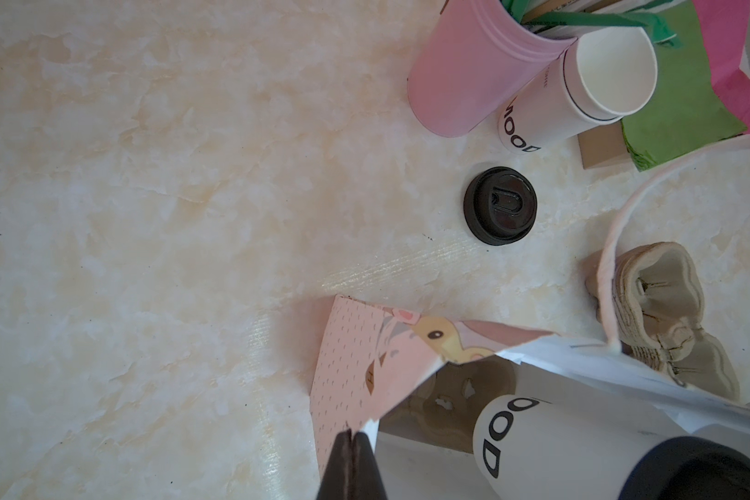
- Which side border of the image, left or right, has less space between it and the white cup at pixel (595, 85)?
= right
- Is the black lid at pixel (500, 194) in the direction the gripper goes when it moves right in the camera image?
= yes
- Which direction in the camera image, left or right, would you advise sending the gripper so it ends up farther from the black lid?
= left
